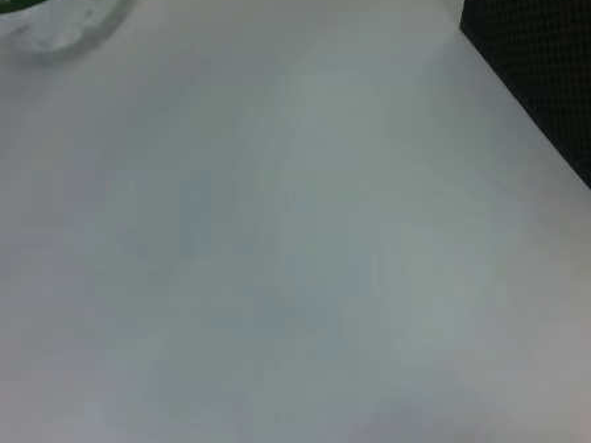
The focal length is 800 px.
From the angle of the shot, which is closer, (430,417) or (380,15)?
(430,417)

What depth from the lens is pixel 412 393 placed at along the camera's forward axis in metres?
0.206

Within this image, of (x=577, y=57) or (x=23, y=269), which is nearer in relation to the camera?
(x=577, y=57)

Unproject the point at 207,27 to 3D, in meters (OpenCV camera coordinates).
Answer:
(-0.026, -0.059, 0.243)

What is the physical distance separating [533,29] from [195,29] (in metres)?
0.100

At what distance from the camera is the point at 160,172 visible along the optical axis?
0.231m

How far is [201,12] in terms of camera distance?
0.245 meters

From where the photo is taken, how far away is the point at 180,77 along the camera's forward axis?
0.239 m

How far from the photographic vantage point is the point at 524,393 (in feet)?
0.667

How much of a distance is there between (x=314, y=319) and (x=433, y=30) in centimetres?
9.3

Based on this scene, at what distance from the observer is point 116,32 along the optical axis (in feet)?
0.806

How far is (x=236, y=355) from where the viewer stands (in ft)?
0.698

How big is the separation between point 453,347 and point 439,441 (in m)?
0.024

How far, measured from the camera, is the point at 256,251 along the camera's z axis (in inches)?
8.70

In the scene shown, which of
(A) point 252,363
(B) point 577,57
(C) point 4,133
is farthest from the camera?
(C) point 4,133

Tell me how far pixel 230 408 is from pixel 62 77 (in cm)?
11.1

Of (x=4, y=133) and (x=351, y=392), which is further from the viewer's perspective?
(x=4, y=133)

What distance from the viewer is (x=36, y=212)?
0.755 ft

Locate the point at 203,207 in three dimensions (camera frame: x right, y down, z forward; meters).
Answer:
(-0.026, -0.004, 0.226)

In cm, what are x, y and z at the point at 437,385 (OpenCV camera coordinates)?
(3.7, 4.3, 20.6)

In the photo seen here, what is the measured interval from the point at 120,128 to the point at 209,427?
0.090 meters

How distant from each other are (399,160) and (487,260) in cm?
3.8

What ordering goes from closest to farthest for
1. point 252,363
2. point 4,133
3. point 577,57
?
point 577,57 → point 252,363 → point 4,133
